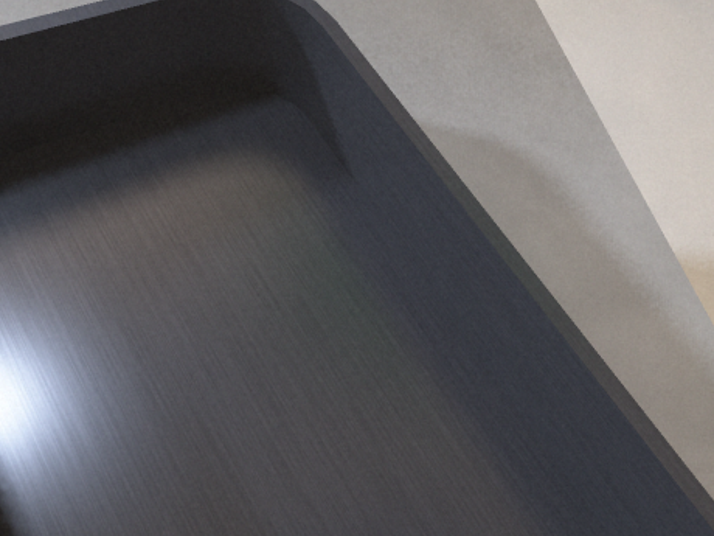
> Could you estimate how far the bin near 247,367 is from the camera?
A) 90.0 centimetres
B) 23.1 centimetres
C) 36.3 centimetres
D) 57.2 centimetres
B
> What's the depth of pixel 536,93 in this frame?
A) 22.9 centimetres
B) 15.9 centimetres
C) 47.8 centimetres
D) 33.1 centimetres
D
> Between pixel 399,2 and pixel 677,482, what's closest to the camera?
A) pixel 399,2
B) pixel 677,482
B
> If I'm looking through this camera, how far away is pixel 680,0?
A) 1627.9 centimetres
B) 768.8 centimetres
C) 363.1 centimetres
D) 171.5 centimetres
D
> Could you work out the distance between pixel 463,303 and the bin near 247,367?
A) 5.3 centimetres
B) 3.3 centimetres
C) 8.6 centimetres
C
